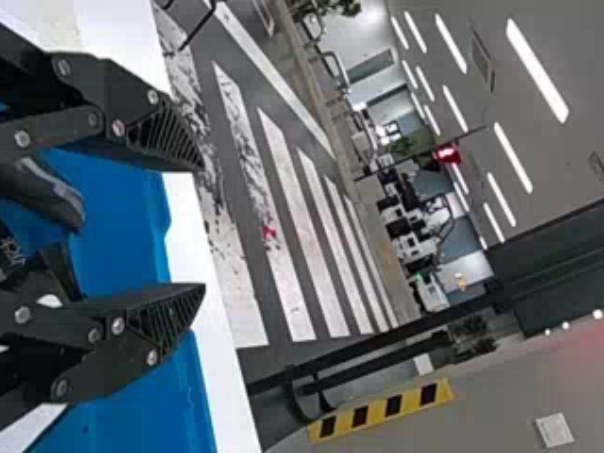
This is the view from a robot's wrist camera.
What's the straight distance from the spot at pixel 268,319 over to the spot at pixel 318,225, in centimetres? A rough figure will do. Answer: Roughly 195 centimetres
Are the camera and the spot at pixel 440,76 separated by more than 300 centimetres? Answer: Yes
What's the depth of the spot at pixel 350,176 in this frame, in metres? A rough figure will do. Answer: Roughly 6.91 metres
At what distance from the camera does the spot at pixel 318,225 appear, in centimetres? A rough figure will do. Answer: Roughly 419 centimetres
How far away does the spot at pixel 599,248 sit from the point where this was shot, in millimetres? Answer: Roughly 1255 millimetres
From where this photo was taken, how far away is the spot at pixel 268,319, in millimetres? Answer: Roughly 2350 millimetres
